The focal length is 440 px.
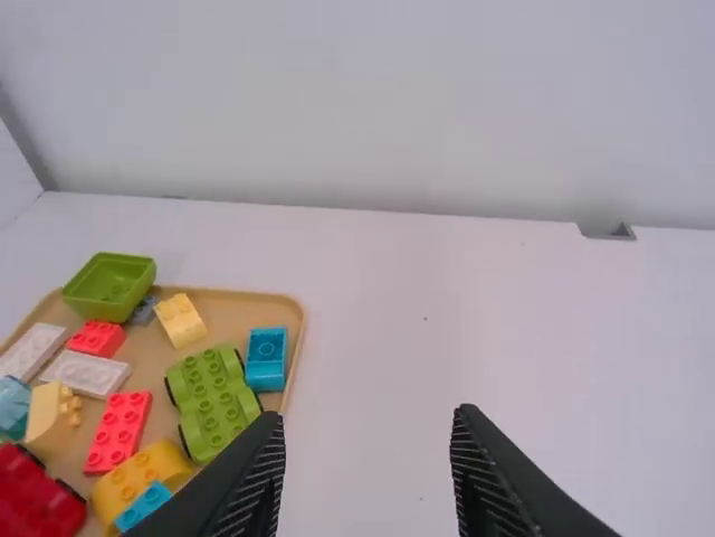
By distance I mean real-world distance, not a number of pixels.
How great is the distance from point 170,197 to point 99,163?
100 millimetres

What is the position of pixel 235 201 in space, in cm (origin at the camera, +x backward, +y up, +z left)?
(-61.5, 10.0, 18.6)

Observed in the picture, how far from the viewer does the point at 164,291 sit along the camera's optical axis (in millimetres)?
446

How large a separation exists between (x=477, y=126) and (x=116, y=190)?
0.506 metres

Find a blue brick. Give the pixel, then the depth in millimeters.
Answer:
(266,358), 369 millimeters

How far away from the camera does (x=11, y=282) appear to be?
1.527ft

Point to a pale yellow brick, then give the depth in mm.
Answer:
(180,319), 402 mm

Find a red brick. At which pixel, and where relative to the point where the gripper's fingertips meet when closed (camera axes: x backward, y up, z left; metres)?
(117, 432), offset (-0.236, -0.088, 0.191)

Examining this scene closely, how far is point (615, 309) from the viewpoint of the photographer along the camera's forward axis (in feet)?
1.473

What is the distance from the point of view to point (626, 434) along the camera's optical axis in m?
0.349

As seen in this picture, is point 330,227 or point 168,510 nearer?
point 168,510

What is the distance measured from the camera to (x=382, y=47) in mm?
462

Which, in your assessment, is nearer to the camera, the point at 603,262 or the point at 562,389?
the point at 562,389

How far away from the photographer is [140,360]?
39.1 cm

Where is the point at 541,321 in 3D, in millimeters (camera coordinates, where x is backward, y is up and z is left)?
(-435, -49, -174)

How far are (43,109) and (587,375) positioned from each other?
2.287ft

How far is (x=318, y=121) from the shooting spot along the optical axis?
525mm

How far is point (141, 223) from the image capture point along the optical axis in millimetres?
545

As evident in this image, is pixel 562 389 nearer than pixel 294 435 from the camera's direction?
No

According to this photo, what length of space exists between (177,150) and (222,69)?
0.442 ft
